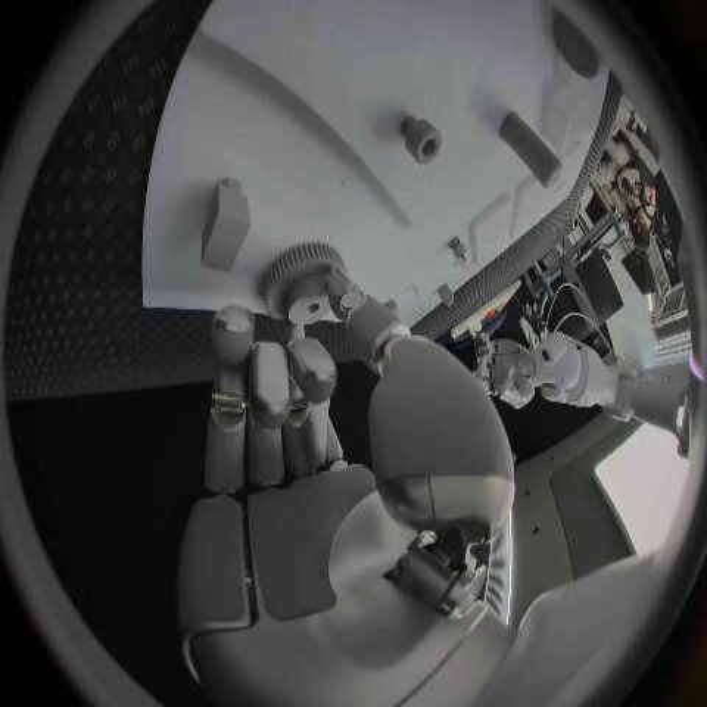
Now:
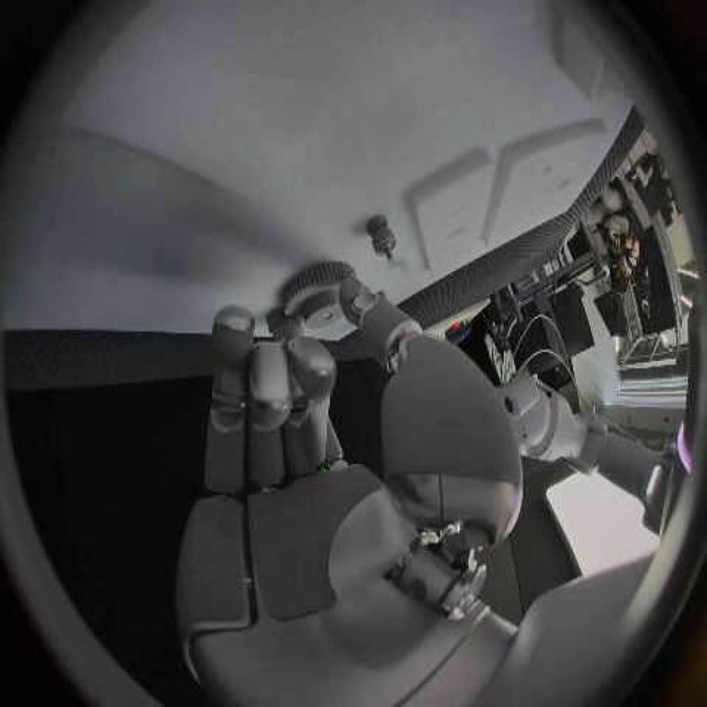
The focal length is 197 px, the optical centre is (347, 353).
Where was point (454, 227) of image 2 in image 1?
[493, 235]
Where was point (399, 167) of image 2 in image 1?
[469, 213]
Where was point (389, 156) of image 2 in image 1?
[466, 210]
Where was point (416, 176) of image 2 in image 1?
[475, 215]
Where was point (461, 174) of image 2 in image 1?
[497, 209]
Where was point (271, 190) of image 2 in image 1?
[419, 231]
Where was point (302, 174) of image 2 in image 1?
[432, 223]
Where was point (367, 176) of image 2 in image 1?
[456, 220]
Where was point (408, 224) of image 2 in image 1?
[468, 239]
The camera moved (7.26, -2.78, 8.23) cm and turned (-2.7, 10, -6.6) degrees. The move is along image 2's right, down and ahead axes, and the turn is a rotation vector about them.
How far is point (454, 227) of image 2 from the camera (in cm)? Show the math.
Same point in image 1: (493, 235)
Lens distortion: too large to triangulate
Depth by eye ~ 12.5 cm
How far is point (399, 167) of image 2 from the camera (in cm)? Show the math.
Same point in image 1: (469, 213)
Lens distortion: too large to triangulate
Depth by eye ~ 7.5 cm
